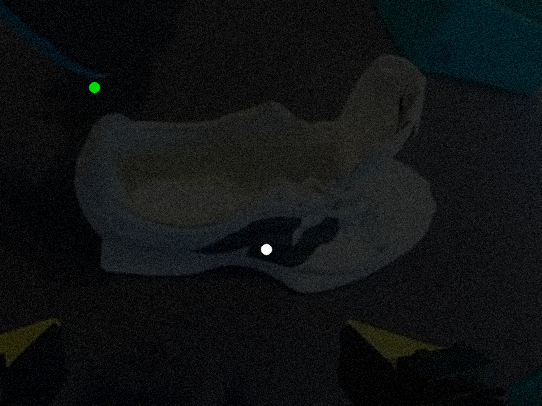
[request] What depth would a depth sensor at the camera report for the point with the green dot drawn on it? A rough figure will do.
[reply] Measured from the camera, the point with the green dot drawn on it is 34 centimeters away.
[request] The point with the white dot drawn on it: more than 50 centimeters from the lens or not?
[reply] nope
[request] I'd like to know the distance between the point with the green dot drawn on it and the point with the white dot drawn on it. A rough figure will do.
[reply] The Euclidean distance from the point with the green dot drawn on it to the point with the white dot drawn on it measures 24 centimeters.
